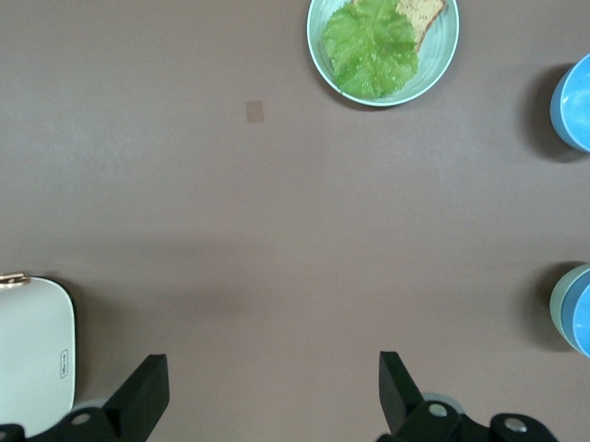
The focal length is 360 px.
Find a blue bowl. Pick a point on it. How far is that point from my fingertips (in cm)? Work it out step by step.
Where the fingertips would meet: pixel (275, 359), depth ≈ 16.4 cm
Blue bowl: pixel (576, 303), depth ≈ 44.8 cm
Ahead = object depth − fingertip depth = 44.8 − 16.4 = 28.4 cm
Right of the fingertips ≈ 36.3 cm
Down from the fingertips ≈ 3.7 cm
Distance = √(ahead² + right² + down²) = √(28.4² + 36.3² + 3.7²) = 46.2 cm
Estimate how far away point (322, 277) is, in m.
0.526
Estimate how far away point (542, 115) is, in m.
0.493
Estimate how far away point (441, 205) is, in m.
0.510
